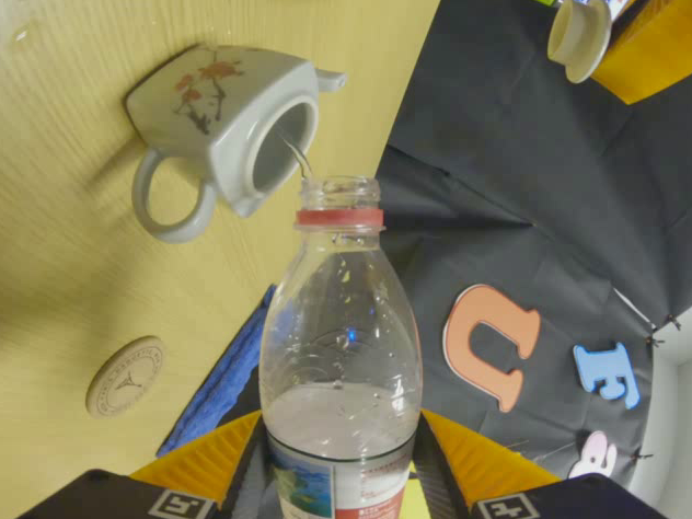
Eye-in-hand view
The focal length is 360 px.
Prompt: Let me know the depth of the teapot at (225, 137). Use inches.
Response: Looks like 5.5 in.

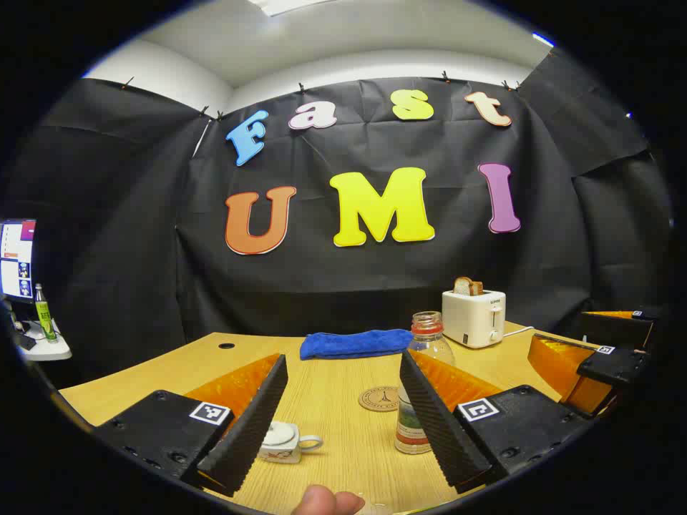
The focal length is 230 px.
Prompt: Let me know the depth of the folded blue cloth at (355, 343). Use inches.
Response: Looks like 22.5 in.

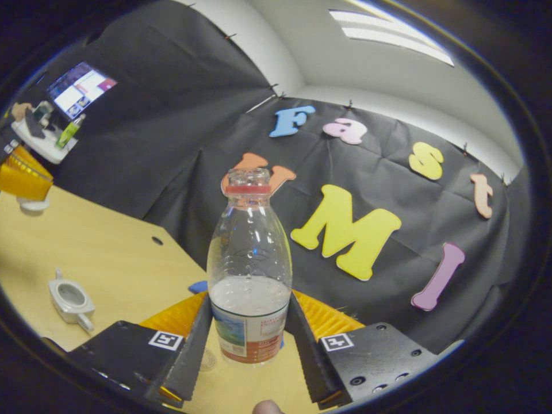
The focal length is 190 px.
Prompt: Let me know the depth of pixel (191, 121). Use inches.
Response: Looks like 39.1 in.

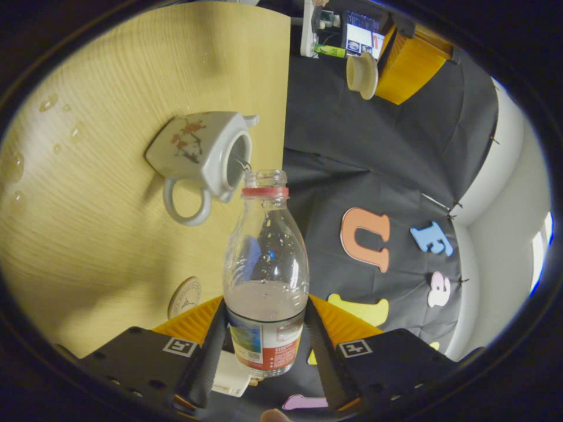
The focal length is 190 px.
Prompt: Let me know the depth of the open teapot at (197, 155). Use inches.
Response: Looks like 5.2 in.

